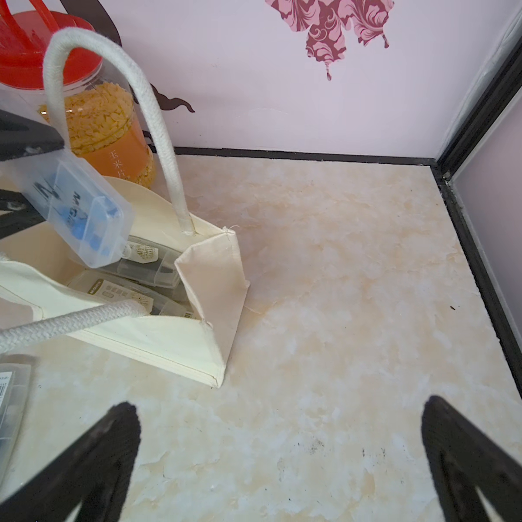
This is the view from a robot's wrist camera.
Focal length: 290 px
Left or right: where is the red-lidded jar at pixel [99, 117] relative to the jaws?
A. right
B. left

B. left

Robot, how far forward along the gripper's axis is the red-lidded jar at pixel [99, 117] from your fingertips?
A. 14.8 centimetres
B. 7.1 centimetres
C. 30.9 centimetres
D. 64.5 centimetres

C. 30.9 centimetres

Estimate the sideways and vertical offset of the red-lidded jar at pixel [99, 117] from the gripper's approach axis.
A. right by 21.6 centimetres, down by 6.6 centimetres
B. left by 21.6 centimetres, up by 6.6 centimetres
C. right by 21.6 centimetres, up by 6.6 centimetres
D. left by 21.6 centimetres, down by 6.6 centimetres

B. left by 21.6 centimetres, up by 6.6 centimetres

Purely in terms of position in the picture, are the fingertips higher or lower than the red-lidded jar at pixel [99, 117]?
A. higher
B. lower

B. lower

